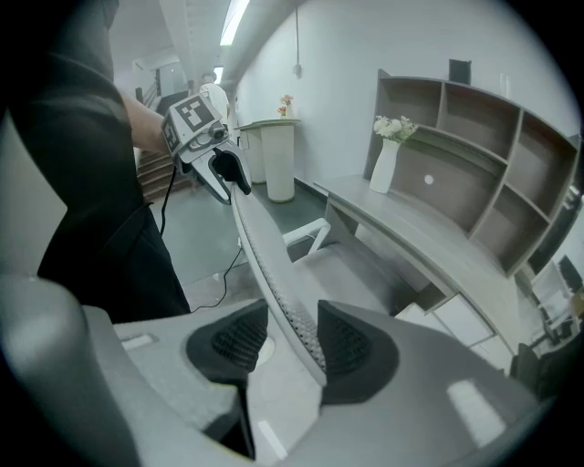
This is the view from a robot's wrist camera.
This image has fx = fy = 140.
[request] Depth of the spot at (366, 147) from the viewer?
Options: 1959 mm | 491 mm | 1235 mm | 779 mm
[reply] 779 mm
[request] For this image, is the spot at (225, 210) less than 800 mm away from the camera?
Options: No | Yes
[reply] No
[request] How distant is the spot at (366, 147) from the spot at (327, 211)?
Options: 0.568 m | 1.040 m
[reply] 0.568 m
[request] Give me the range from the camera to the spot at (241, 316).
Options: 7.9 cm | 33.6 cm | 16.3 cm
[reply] 7.9 cm
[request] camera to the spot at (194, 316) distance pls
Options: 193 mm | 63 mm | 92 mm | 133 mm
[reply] 63 mm
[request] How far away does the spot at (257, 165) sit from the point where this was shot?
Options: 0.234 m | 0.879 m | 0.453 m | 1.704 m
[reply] 1.704 m
